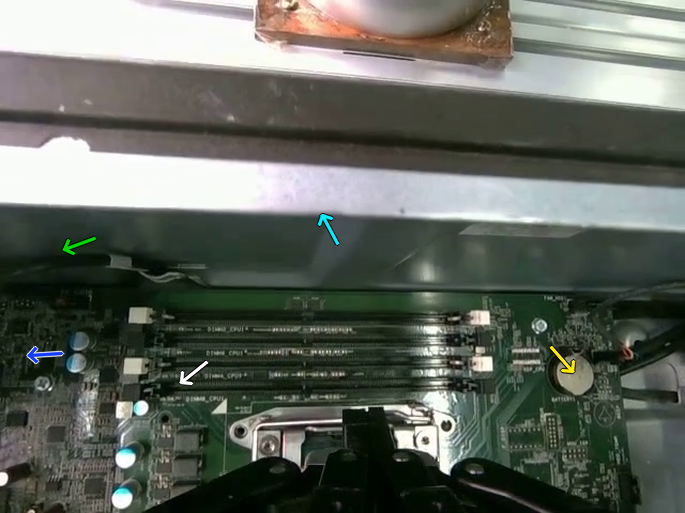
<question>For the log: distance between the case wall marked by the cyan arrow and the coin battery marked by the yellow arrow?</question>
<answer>roughly 201 millimetres</answer>
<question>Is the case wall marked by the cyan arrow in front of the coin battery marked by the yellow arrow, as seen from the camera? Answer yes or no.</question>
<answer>yes</answer>
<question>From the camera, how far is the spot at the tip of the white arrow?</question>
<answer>roughly 184 millimetres</answer>
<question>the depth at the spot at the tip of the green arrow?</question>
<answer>roughly 128 millimetres</answer>
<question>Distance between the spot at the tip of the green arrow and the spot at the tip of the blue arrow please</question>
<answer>roughly 82 millimetres</answer>
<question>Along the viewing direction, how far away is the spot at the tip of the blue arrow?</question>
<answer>roughly 179 millimetres</answer>
